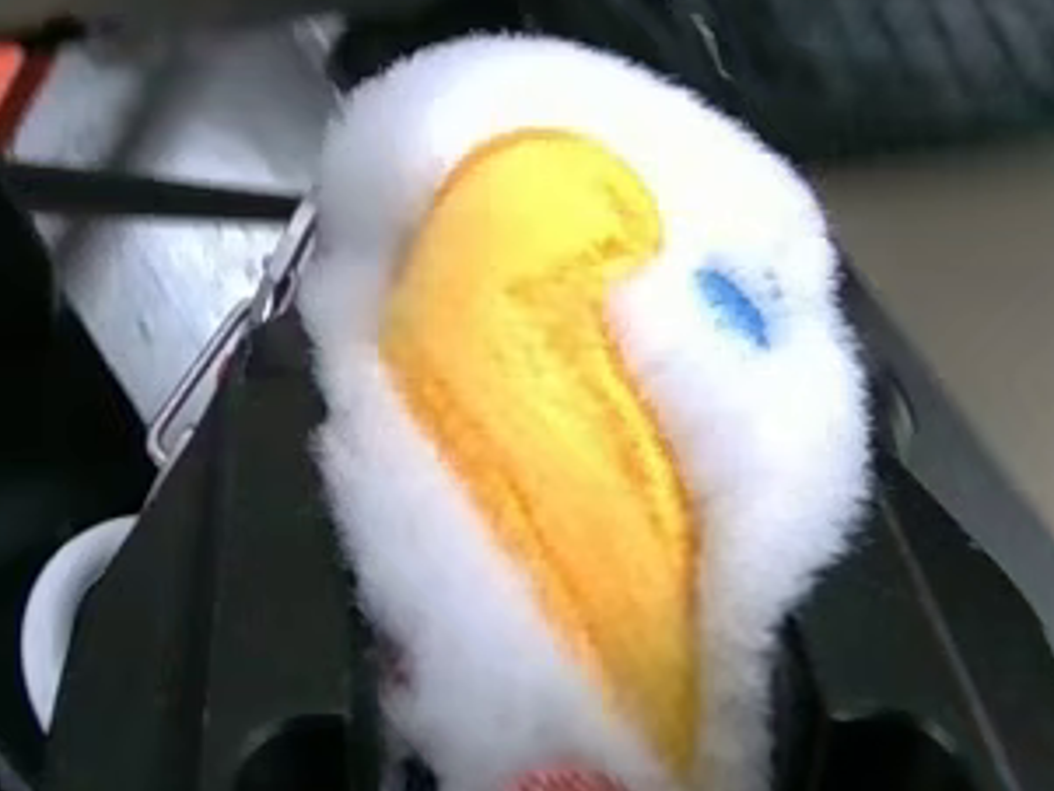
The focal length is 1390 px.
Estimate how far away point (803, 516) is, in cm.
6.6
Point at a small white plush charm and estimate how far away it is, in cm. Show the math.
Position in the image: (593, 446)
Edge pixels: (348, 554), (849, 531)
Span in the image = √((849 − 348)² + (554 − 531)²) = 502 px
Real span ≈ 2.4 cm
Distance from the camera = focal length × real span / span in the image = 1390 × 2.4 / 502 = 6.6 cm
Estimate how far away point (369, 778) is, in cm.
6.3
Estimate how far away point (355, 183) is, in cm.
8.0
